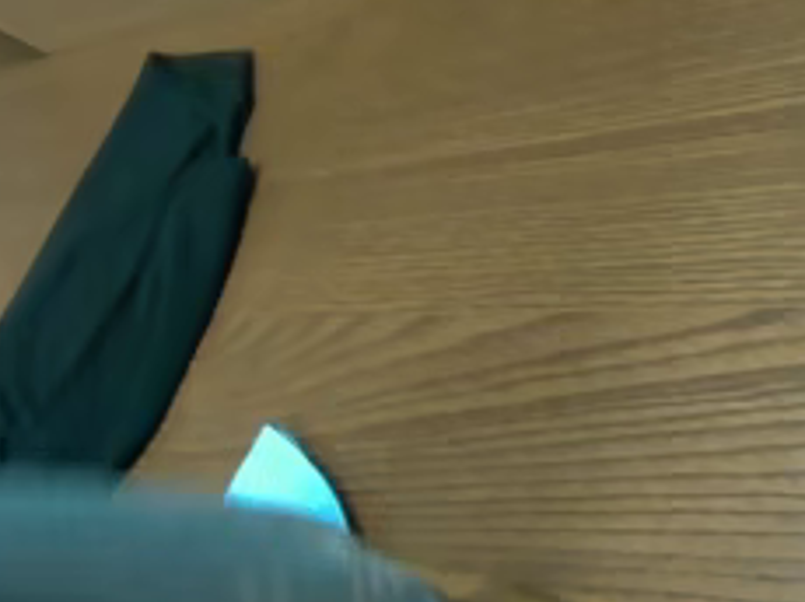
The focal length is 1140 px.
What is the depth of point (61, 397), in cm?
70.1
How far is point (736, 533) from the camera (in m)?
0.413
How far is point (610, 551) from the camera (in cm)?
44.0
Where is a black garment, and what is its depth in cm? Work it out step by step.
Position in the image: (57, 404)
Endpoints: (23, 461), (251, 79)
Apparent span = sqrt((251 - 23)^2 + (461 - 79)^2) = 445 px
Real span ≈ 28.0 cm
Depth = focal length * real span / apparent span = 1140 * 28.0 / 445 = 71.7 cm
